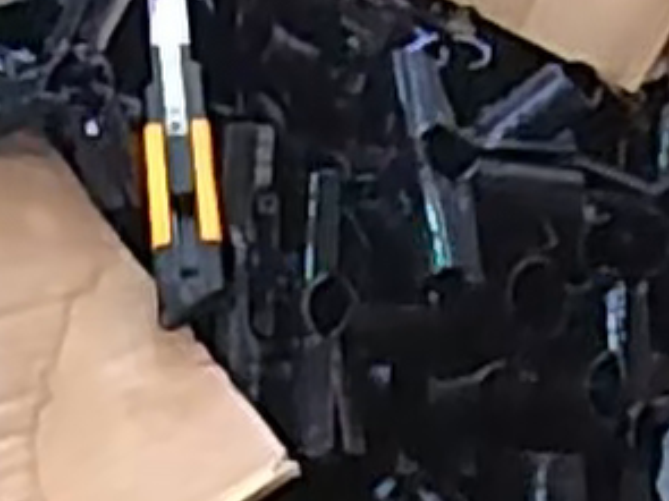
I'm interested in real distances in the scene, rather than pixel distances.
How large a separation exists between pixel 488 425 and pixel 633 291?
9.0cm

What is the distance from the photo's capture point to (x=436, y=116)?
770mm

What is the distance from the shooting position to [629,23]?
3.000 feet

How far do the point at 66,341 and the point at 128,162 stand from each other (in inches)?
3.84

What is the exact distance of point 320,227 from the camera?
0.75 meters

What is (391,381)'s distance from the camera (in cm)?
74.7

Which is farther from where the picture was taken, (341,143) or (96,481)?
(341,143)

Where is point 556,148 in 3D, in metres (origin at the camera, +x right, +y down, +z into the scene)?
(0.105, -0.049, 0.791)

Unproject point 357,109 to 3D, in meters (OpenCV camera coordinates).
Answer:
(0.011, -0.070, 0.829)

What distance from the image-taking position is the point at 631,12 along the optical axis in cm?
91.4

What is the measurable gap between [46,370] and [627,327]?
0.26 m

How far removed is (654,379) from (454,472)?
104 mm

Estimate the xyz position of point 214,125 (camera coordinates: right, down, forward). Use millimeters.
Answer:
(-57, -59, 777)

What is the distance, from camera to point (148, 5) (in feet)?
2.70

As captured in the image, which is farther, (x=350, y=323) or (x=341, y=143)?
(x=341, y=143)

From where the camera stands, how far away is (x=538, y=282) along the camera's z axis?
2.419ft

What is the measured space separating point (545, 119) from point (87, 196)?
0.22 metres

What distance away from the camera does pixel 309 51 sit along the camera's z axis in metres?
0.82

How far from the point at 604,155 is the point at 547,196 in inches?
5.80

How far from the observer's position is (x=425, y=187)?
73.2cm
